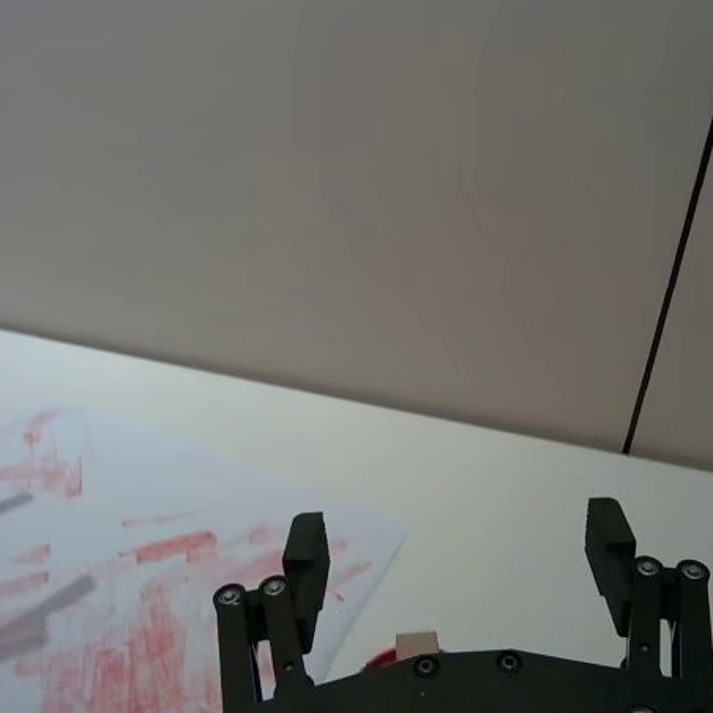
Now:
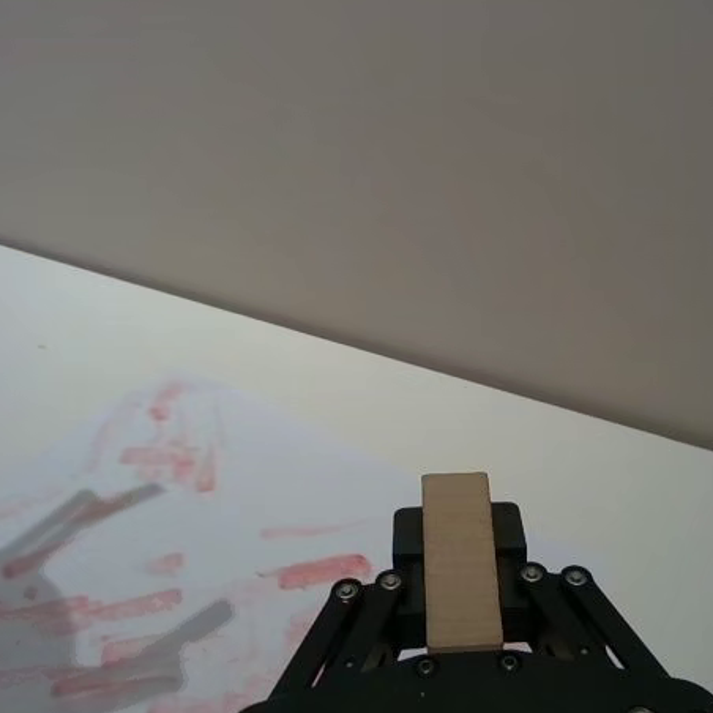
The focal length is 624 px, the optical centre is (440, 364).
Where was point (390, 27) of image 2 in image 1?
[212, 111]
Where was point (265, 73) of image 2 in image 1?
[116, 146]
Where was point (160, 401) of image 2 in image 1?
[33, 427]
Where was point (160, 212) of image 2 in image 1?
[31, 265]
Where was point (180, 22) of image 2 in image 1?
[40, 106]
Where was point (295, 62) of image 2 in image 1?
[140, 137]
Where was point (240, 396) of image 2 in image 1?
[107, 418]
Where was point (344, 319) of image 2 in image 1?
[203, 349]
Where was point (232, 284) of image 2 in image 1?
[102, 326]
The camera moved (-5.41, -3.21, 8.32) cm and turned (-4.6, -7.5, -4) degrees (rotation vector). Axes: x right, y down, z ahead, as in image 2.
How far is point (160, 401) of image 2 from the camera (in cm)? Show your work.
Match in image 1: (33, 427)
Lens distortion: small
With the camera's turn undone = (33, 427) rotated by (4.6, 7.5, 4) degrees = (140, 350)
Disparity in y = 350 − 401 = -51 px
Pixels from centre = 350 − 364 = -14 px
Depth = (focal length × move down − pixels from centre × move ahead) ÷ disparity = (624 × (-3.21) − (-14) × 8.32) ÷ (-51) = (-2003.04 − (-116.48)) ÷ (-51) = -1886.56 ÷ (-51) = 37.0 cm
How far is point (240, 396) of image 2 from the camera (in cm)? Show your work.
Match in image 1: (107, 418)
Lens distortion: small
With the camera's turn undone = (107, 418) rotated by (4.6, 7.5, 4) degrees = (205, 347)
Disparity in y = 347 − 396 = -49 px
Pixels from centre = 347 − 364 = -17 px
Depth = (focal length × move down − pixels from centre × move ahead) ÷ disparity = (624 × (-3.21) − (-17) × 8.32) ÷ (-49) = (-2003.04 − (-141.44)) ÷ (-49) = -1861.6 ÷ (-49) = 38.0 cm
